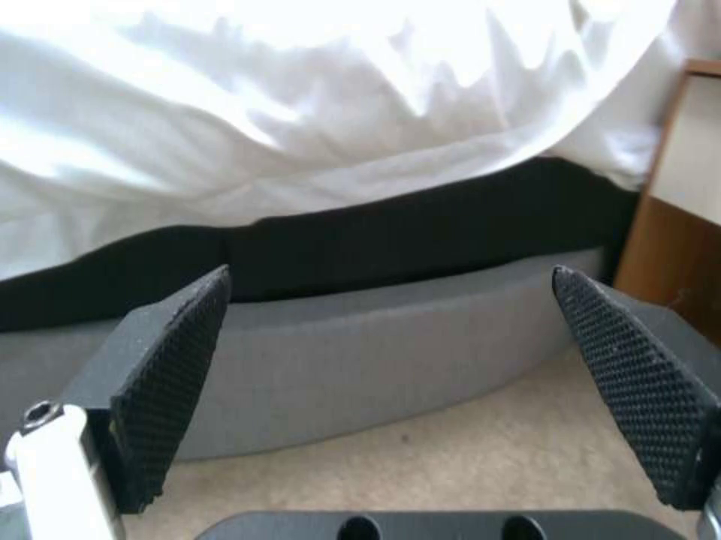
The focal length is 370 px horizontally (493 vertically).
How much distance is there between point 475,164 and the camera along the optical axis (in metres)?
0.46

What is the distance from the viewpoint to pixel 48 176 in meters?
0.31

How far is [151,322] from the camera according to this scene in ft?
0.29

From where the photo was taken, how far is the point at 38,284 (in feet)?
1.38

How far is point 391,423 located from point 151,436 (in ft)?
1.88

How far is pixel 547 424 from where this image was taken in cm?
63.8

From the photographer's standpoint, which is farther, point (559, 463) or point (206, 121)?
point (559, 463)

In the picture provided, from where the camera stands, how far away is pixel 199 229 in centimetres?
44.9

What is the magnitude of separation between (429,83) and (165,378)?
37.9 centimetres

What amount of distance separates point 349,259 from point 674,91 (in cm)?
57.3

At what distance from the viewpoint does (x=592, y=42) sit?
42.2cm

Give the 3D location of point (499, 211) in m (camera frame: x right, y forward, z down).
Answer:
(0.214, 0.570, -0.070)

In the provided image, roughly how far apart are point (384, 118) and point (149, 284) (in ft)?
1.09

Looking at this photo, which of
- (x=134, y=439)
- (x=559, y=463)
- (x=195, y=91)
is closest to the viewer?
(x=134, y=439)

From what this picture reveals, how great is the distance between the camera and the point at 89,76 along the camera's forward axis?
11.73 inches

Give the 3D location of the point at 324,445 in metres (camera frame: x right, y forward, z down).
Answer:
(-0.061, 0.584, 0.213)

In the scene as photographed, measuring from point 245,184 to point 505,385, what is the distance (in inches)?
21.84

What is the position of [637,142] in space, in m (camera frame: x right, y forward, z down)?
(0.460, 0.603, -0.162)

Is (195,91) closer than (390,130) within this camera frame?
Yes

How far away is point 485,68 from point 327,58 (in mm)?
184

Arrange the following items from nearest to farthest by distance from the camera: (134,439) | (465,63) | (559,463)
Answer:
1. (134,439)
2. (465,63)
3. (559,463)

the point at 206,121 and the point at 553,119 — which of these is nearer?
the point at 206,121

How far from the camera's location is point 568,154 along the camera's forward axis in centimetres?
56.2
